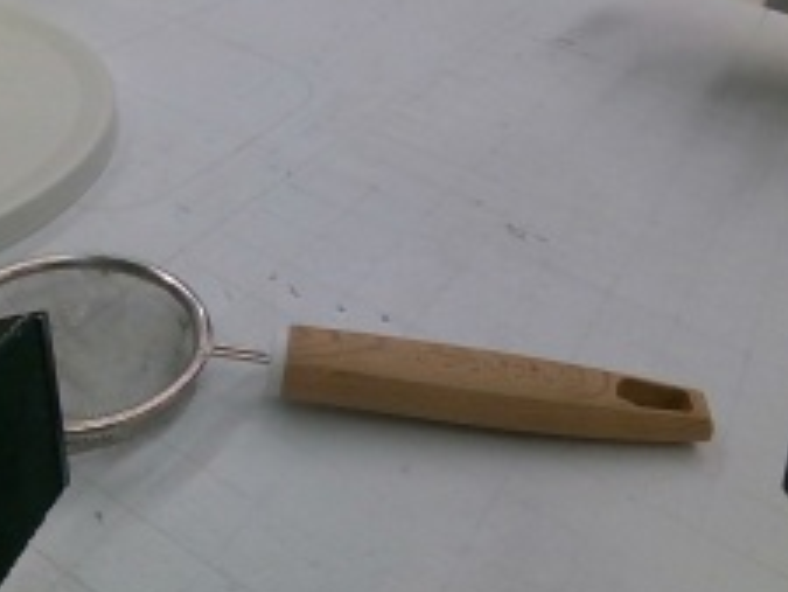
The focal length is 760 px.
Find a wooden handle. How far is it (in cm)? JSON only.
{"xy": [372, 373], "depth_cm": 19.7}
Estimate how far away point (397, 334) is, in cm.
23.5
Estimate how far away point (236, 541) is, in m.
0.175
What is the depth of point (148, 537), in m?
0.173
